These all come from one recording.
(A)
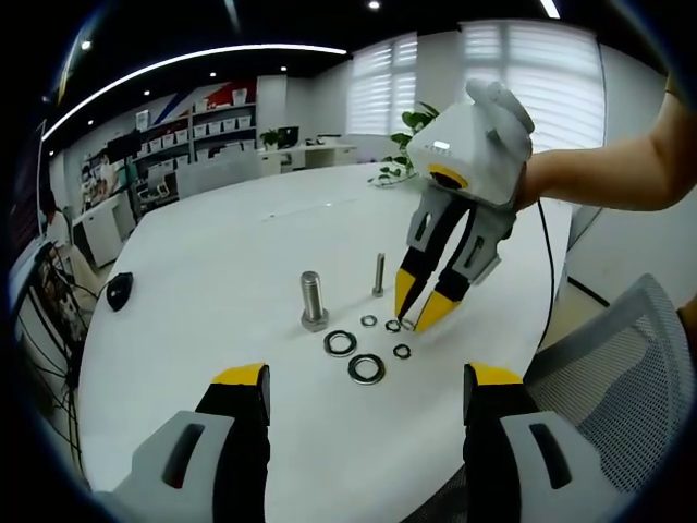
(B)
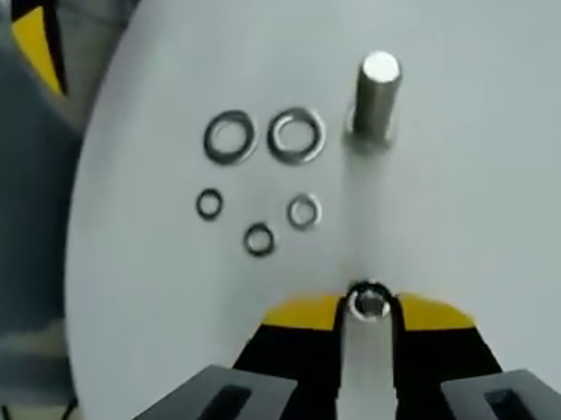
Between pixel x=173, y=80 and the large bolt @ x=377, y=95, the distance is 15.5 centimeters.
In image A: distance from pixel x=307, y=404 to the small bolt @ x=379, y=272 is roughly 17.4 centimeters
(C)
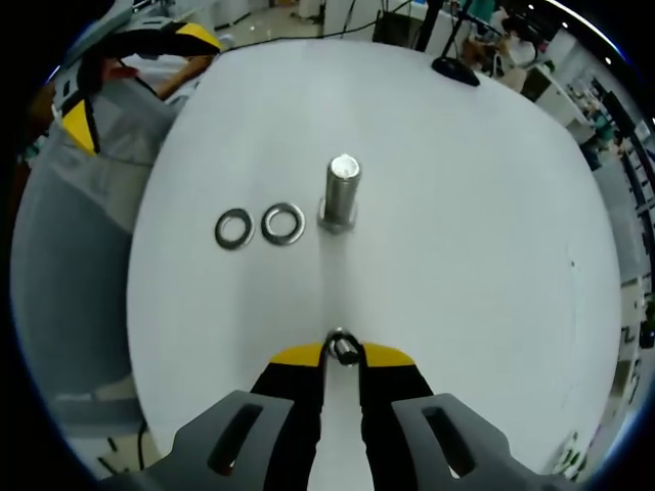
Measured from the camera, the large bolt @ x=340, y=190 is 11.8 centimeters away.
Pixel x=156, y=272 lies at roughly 14.8 centimeters from the camera.
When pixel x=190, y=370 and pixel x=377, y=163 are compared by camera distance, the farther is pixel x=377, y=163.
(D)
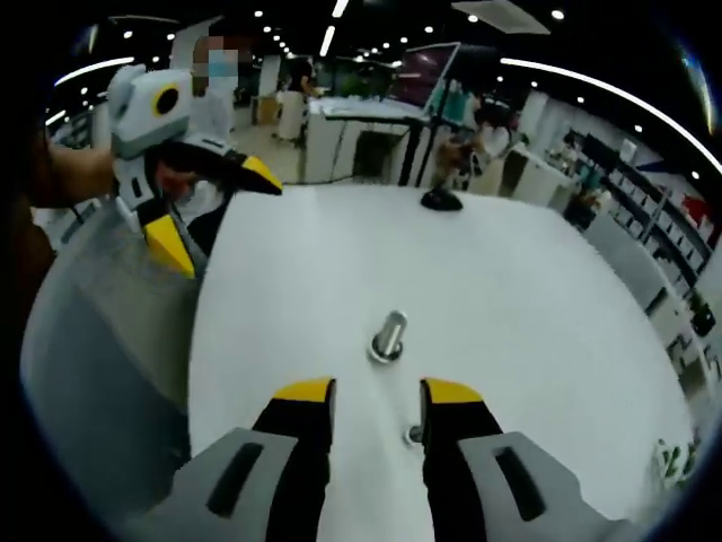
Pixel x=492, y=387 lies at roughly 22.9 centimeters from the camera.
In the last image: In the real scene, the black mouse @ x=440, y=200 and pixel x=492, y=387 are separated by 41.3 centimeters, point to point.
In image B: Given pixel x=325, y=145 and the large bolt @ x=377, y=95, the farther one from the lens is pixel x=325, y=145.
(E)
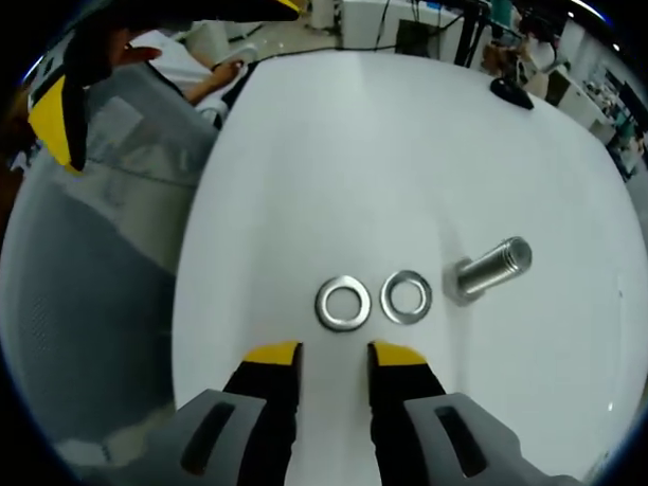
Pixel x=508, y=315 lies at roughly 11.8 centimeters from the camera.
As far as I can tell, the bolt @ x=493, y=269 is 8.5 centimeters from the camera.
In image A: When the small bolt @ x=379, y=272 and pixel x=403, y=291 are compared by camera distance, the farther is the small bolt @ x=379, y=272.
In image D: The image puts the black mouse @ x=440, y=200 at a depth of 51.0 centimeters.
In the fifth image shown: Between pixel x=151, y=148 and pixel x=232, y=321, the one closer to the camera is pixel x=232, y=321.
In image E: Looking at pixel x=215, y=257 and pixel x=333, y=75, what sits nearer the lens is pixel x=215, y=257.
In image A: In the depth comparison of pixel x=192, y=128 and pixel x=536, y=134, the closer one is pixel x=536, y=134.
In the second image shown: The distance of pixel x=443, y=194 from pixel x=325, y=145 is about 7.4 centimeters.
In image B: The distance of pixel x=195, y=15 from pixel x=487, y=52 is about 23.1 centimeters.
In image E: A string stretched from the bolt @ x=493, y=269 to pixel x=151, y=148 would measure 29.4 centimeters.
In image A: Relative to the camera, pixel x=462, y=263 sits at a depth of 16.5 centimeters.
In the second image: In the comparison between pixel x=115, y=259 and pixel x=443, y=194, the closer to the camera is pixel x=443, y=194.
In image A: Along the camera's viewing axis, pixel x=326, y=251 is 39.9 centimeters out.
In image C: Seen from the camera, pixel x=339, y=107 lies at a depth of 20.8 centimeters.
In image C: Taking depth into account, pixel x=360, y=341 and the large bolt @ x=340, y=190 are 10.4 centimeters apart.
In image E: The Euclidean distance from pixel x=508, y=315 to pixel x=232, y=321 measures 19.9 centimeters.
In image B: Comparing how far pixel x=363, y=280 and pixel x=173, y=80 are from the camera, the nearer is pixel x=363, y=280.
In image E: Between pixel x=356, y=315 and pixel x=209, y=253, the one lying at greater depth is pixel x=209, y=253.
